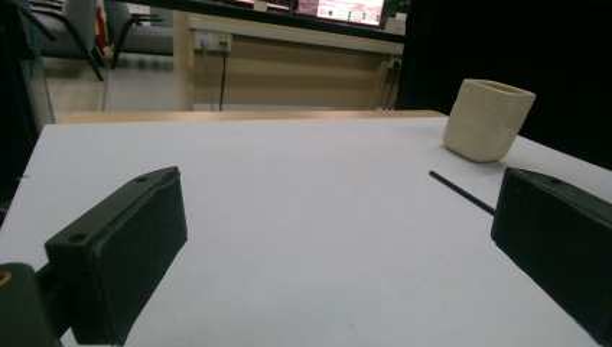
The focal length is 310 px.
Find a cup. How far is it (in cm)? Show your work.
Location: (487, 120)
Edges: (452, 107), (518, 133)
Span in the image = √((518 - 452)² + (133 - 107)²) = 71 px
True span ≈ 9.9 cm
Depth = focal length · true span / span in the image = 310 · 9.9 / 71 = 43.2 cm
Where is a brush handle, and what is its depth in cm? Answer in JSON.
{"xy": [462, 193], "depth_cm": 37.4}
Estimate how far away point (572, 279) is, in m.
0.07
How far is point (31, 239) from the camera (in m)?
0.21
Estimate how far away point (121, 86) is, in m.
2.71
